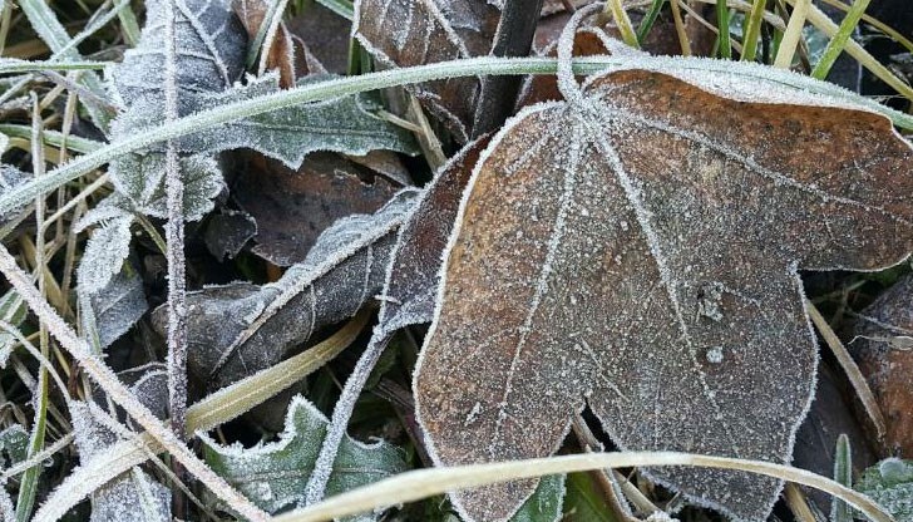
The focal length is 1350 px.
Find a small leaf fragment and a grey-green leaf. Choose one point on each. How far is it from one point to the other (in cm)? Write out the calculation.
Small leaf fragment: pixel (296, 462), depth ≈ 23.6 cm
Grey-green leaf: pixel (300, 128), depth ≈ 26.2 cm
Gap across the image ≈ 6.1 cm
Depth gap = 26.2 - 23.6 = 2.6 cm
Total distance = √(gap across the image² + depth gap²) = √(6.1² + 2.6²) = 6.6 cm
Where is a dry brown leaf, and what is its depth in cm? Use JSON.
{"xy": [305, 201], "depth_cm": 26.7}
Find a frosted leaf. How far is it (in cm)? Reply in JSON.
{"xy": [290, 300], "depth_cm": 24.6}
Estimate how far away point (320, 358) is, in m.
0.250
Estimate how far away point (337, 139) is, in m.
0.264
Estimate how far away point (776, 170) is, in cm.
22.9
